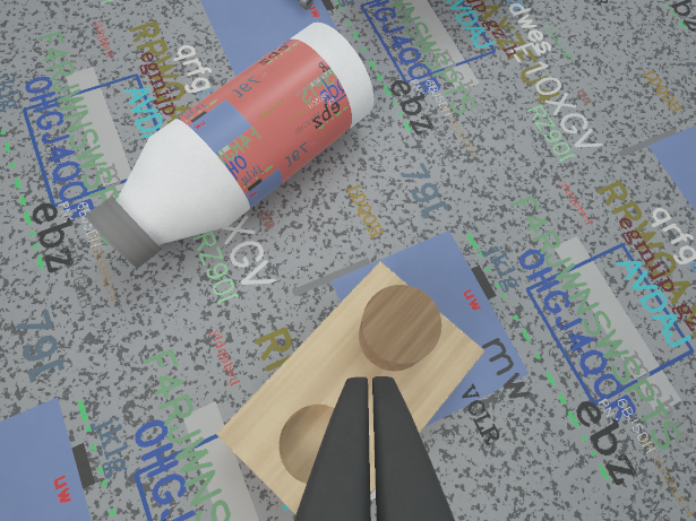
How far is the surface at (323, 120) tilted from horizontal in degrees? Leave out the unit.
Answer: 62
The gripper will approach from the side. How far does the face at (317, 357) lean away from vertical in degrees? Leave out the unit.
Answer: 90
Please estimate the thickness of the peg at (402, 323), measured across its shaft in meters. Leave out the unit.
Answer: 0.028
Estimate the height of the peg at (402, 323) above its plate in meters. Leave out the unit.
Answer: 0.025
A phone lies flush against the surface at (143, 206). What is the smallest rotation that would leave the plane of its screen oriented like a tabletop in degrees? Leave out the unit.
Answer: 29
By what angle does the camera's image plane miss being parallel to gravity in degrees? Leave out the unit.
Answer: 71
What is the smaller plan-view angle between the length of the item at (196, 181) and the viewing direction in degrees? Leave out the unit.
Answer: 42
